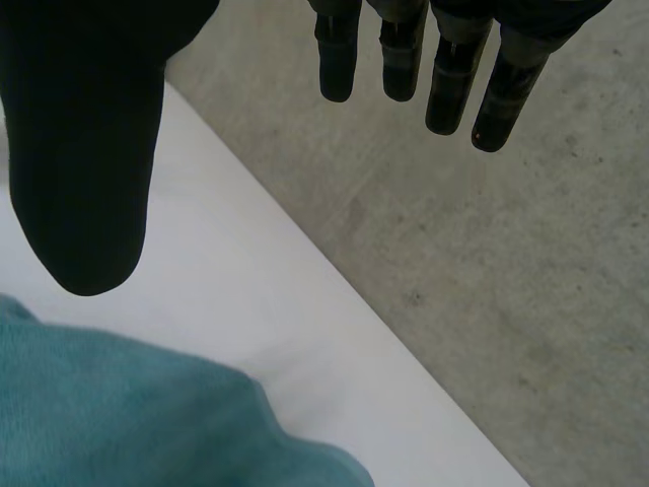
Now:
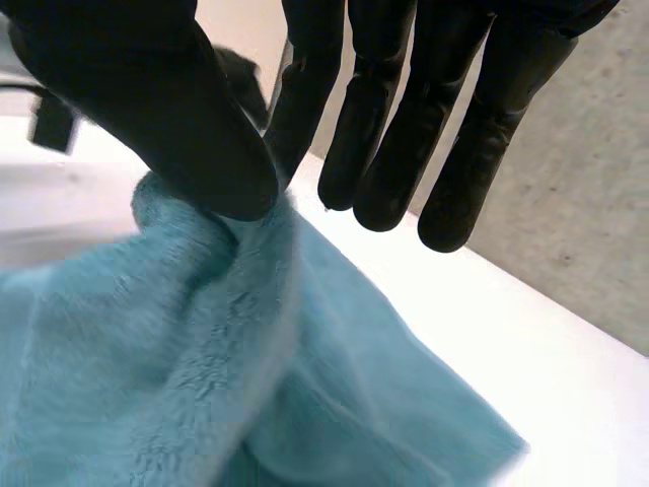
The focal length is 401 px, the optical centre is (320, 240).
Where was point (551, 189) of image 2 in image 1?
[420, 226]
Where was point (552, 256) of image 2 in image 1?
[404, 291]
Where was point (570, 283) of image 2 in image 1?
[414, 321]
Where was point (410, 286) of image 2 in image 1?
[246, 294]
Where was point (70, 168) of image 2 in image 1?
out of view
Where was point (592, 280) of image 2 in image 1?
[433, 323]
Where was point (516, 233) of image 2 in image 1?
[379, 261]
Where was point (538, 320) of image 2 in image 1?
[372, 353]
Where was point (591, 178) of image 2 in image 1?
[456, 225]
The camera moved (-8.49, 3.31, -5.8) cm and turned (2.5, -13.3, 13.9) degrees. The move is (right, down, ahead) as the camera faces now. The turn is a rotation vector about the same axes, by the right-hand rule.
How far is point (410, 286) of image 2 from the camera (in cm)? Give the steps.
Same point in image 1: (246, 294)
Lens distortion: small
Corrected for the turn = (246, 294) rotated by (-2.5, 13.3, -13.9) degrees = (356, 316)
Disparity in x = 356 − 410 = -54 px
Pixels from centre = 356 − 320 = 36 px
Depth = (focal length × move right − pixels from centre × move ahead) / disparity = (401 × (-8.49) − 36 × (-5.8)) / (-54) = (-3404.49 − (-208.8)) / (-54) = -3195.69 / (-54) = 59.2 cm
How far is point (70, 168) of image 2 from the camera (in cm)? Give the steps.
Same point in image 1: out of view, so can't triangulate
Estimated depth ≈ 57.7 cm
